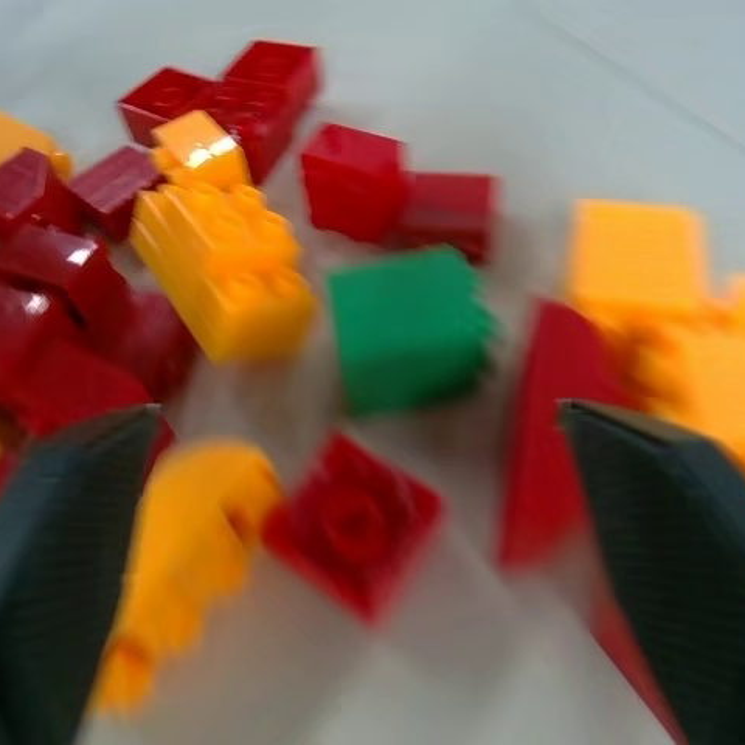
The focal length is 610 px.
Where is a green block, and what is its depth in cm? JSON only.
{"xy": [412, 325], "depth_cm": 15.0}
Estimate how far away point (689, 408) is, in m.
0.13
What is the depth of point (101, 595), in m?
0.07
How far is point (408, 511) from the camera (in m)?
0.13
